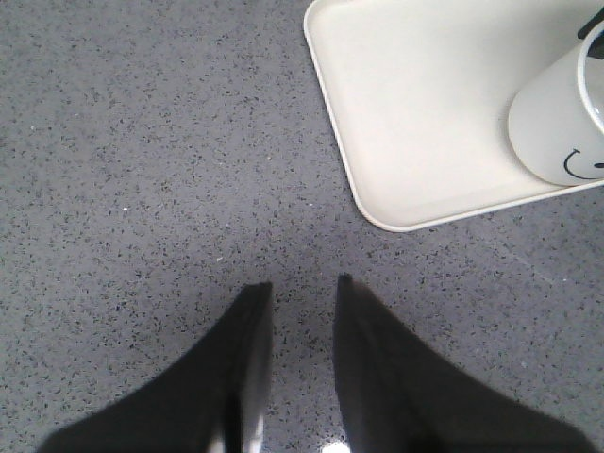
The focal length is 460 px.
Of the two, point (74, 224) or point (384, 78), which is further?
point (384, 78)

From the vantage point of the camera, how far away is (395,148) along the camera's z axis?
367 millimetres

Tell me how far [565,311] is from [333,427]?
0.590 feet

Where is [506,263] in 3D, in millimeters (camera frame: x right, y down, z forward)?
(148, 42, 338)

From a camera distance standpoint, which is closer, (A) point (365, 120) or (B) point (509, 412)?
(B) point (509, 412)

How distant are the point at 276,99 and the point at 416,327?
0.684ft

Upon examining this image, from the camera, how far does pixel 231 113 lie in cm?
37.8

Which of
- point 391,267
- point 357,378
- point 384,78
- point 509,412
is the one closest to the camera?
point 509,412

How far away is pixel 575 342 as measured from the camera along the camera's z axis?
0.32 meters

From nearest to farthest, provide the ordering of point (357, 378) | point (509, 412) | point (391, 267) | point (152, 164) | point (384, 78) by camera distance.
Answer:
1. point (509, 412)
2. point (357, 378)
3. point (391, 267)
4. point (152, 164)
5. point (384, 78)

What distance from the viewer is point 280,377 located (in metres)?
0.31

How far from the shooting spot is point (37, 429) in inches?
11.81

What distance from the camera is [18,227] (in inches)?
13.57

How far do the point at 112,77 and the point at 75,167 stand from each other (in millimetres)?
84

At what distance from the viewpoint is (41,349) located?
0.32 meters

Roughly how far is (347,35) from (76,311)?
30.6 cm

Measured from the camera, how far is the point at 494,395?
6.8 centimetres

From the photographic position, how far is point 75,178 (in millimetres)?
358

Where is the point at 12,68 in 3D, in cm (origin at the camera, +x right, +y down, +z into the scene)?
(-24.3, -11.5, 39.1)

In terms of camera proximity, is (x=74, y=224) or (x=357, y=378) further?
(x=74, y=224)

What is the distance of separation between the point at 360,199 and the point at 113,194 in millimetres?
188

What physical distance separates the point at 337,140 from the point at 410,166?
0.199 ft

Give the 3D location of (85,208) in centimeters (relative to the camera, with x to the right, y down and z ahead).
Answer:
(-16.3, 0.2, 35.0)
